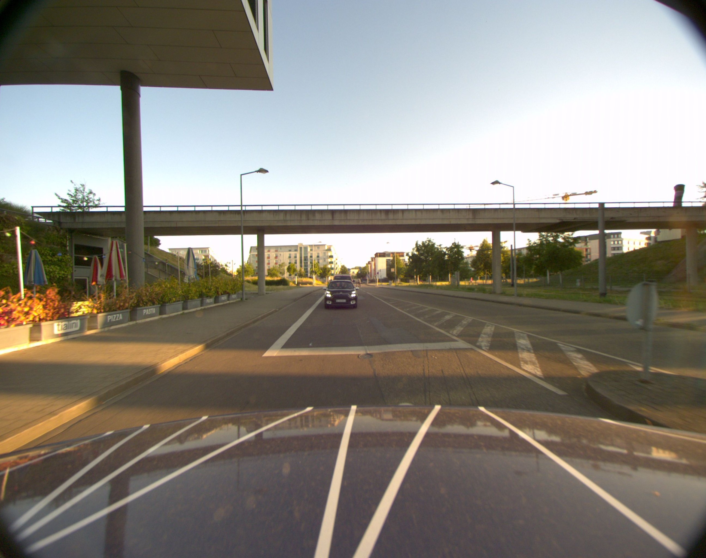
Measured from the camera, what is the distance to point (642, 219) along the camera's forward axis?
68.9 ft

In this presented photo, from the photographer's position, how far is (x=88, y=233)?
1998cm

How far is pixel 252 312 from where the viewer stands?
11427 mm

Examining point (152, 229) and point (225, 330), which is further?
point (152, 229)

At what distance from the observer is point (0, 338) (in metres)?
4.81

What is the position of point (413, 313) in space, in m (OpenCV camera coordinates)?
(2.77, 1.47, 11.61)

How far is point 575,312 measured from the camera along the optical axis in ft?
36.1

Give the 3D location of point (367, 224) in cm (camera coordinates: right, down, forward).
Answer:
(109, -460, 1984)

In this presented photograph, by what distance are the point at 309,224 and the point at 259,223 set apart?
3.89 meters

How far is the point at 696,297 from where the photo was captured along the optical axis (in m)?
16.7

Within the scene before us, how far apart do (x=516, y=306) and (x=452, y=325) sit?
27.4ft

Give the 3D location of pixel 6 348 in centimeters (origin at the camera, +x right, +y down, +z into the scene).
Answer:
(-691, 133, 492)

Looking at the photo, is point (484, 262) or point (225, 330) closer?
point (225, 330)

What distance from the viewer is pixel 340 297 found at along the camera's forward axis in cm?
1226

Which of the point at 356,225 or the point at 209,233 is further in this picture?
the point at 209,233

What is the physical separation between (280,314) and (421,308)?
7.19 m

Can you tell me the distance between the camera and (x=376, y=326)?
8.60 metres

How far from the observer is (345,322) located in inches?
370

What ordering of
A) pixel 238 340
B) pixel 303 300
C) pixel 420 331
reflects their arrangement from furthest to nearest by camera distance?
pixel 303 300
pixel 420 331
pixel 238 340

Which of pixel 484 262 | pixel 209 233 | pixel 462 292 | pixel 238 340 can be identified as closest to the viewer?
pixel 238 340

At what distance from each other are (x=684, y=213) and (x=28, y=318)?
128 ft

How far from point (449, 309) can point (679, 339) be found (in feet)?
24.3

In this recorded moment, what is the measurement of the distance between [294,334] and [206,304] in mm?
7321
